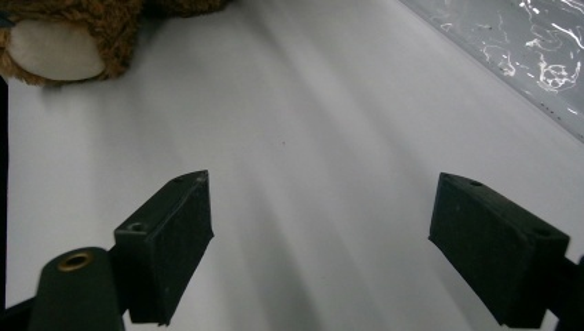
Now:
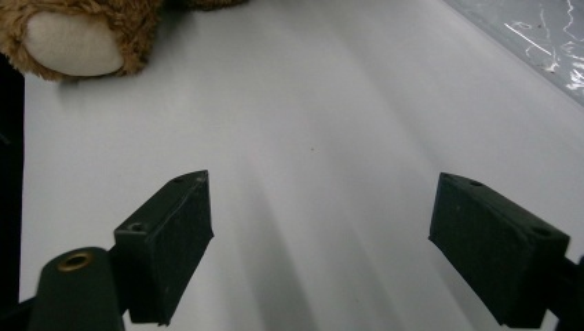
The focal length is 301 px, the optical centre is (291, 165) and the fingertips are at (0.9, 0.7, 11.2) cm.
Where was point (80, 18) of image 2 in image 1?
[62, 25]
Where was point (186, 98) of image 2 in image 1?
[171, 101]
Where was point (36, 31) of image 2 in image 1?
[20, 37]
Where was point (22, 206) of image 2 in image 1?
[9, 205]
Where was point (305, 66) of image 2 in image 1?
[279, 68]
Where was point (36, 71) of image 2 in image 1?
[20, 76]
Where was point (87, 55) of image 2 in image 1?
[69, 60]
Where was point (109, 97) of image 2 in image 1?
[92, 100]
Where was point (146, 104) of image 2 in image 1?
[128, 106]
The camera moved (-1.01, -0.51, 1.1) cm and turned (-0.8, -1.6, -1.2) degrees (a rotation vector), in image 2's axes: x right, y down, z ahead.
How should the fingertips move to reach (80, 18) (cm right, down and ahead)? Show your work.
Same point in image 1: (62, 25)
Lens distortion: small
Corrected for the turn = (62, 25) rotated by (0.8, 1.6, 1.2) degrees = (76, 18)
Parallax in x = 76 − 80 = -4 px, too small to triangulate
Estimated depth ≈ 16.1 cm
Right of the camera = (x − centre x) × depth / focal length = (80 − 291) × 16.1 / 301 = -11.3 cm
Down from the camera = (y − centre y) × depth / focal length = (18 − 165) × 16.1 / 301 = -7.9 cm
Offset = (right, down, depth) − fingertips = (-11.3, -7.9, 16.1) − (0.9, 0.7, 11.2) = (-12.2, -8.6, 4.9) cm
Between the fingers? no
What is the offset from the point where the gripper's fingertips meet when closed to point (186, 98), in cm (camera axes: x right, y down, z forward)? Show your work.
Same point in image 1: (171, 101)
Lens distortion: small
Corrected for the turn = (171, 101) rotated by (0.8, 1.6, 1.2) degrees = (182, 95)
Parallax in x = 182 − 186 = -4 px, too small to triangulate
Estimated depth ≈ 18.5 cm
Right of the camera = (x − centre x) × depth / focal length = (186 − 291) × 18.5 / 301 = -6.5 cm
Down from the camera = (y − centre y) × depth / focal length = (98 − 165) × 18.5 / 301 = -4.1 cm
Offset = (right, down, depth) − fingertips = (-6.5, -4.1, 18.5) − (0.9, 0.7, 11.2) = (-7.4, -4.8, 7.3) cm
Between the fingers? no
